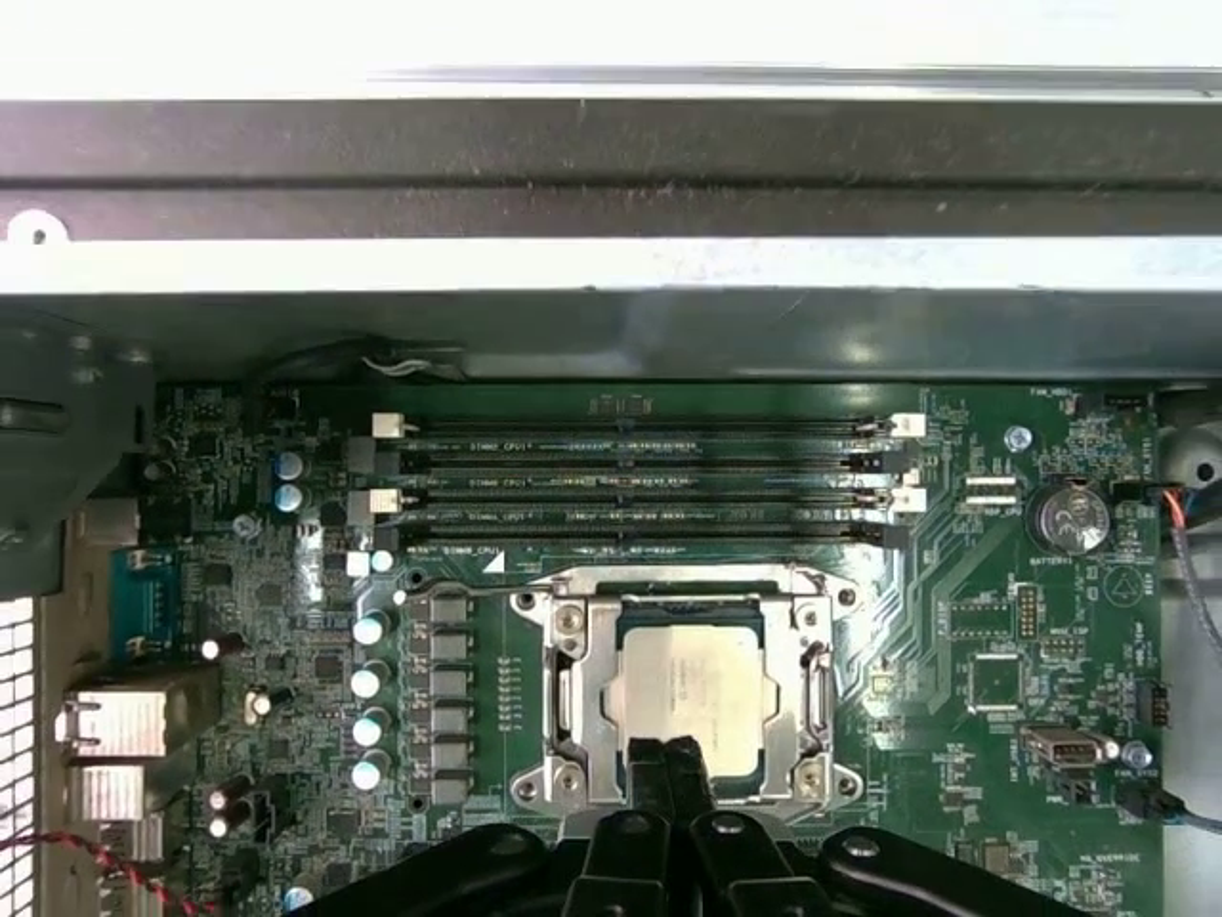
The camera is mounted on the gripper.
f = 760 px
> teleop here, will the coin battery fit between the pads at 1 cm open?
No.
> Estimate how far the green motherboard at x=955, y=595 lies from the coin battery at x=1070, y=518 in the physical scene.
3.9 cm.
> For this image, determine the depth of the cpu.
21.3 cm.
